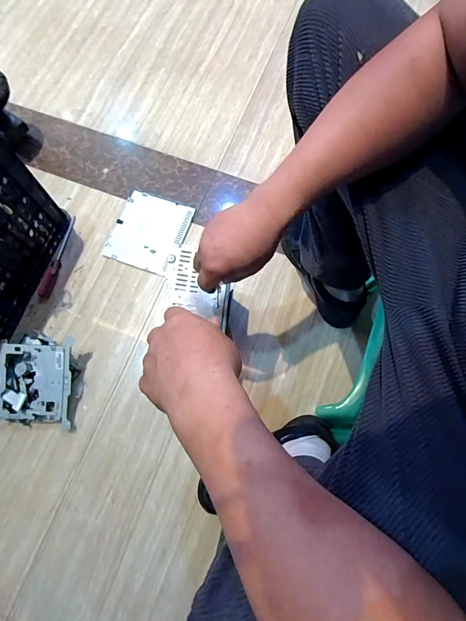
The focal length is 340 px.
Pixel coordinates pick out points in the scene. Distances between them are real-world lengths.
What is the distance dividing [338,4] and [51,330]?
717 millimetres

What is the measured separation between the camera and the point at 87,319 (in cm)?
71.8

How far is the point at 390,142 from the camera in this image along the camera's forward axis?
1.088 ft

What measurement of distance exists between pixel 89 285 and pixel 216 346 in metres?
0.571

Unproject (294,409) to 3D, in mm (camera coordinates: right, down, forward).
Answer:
(122, 196, 668)

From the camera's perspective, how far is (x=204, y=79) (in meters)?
0.909

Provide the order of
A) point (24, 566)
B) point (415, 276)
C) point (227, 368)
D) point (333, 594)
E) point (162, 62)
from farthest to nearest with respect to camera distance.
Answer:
1. point (162, 62)
2. point (24, 566)
3. point (415, 276)
4. point (227, 368)
5. point (333, 594)

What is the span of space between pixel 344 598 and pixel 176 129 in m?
0.940

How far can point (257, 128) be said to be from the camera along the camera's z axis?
0.856 meters

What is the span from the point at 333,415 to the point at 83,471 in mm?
481

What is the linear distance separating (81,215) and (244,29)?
716 millimetres

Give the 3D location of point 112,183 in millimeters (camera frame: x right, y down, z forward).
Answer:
(-290, -305, 814)

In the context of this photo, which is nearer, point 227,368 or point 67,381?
point 227,368

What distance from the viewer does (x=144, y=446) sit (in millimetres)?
655

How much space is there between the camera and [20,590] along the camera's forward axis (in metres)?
0.604

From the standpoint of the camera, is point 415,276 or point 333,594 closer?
point 333,594

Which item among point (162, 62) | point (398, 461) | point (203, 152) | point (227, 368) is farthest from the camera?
point (162, 62)

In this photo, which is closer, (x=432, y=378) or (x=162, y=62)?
(x=432, y=378)

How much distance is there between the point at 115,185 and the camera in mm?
813

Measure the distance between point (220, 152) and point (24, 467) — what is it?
0.812 metres

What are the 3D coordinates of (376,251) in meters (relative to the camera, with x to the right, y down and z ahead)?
(0.163, -0.067, 0.384)

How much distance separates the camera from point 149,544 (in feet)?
2.036

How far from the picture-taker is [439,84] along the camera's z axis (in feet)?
0.993
